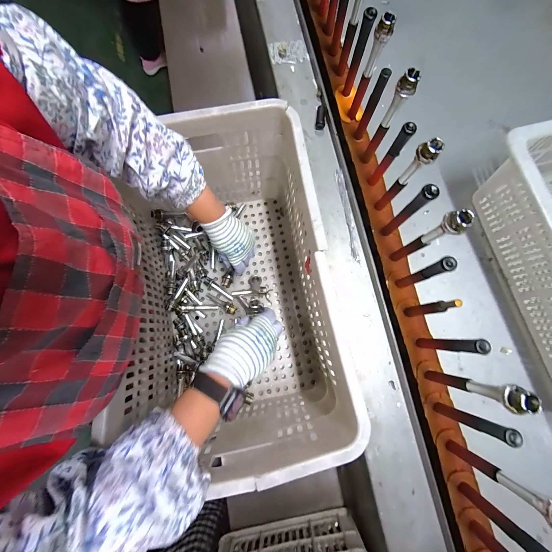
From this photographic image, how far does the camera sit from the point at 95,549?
0.216 m

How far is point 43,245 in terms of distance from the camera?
0.178 m

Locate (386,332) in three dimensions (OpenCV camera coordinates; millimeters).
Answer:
(195, 100, 446)

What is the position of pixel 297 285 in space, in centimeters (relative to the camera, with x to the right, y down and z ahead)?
(5.3, 2.5, 63.5)

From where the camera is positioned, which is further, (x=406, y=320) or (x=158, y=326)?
(x=158, y=326)

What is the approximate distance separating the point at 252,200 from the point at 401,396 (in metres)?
0.544

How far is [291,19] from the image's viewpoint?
0.611 meters

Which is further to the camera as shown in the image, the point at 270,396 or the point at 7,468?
the point at 270,396

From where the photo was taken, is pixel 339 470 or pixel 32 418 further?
pixel 339 470

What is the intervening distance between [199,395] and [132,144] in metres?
0.337

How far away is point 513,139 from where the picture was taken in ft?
1.242

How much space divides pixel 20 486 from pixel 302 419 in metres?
0.361

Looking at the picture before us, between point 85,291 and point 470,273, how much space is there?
0.580m

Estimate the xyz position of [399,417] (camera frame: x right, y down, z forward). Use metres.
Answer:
(0.207, 0.237, 0.425)

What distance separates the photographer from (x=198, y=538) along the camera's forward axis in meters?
0.588

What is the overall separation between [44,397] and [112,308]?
0.265 ft

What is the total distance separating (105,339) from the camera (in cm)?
23.6

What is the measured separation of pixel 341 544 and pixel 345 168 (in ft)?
2.373

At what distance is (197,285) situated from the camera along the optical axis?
0.611 m

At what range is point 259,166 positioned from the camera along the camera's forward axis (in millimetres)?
568

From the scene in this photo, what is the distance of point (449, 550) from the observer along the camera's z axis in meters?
0.386

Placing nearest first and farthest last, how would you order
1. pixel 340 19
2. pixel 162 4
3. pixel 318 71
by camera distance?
pixel 340 19 → pixel 318 71 → pixel 162 4

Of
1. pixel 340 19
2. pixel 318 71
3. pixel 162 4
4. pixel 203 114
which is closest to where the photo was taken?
pixel 203 114
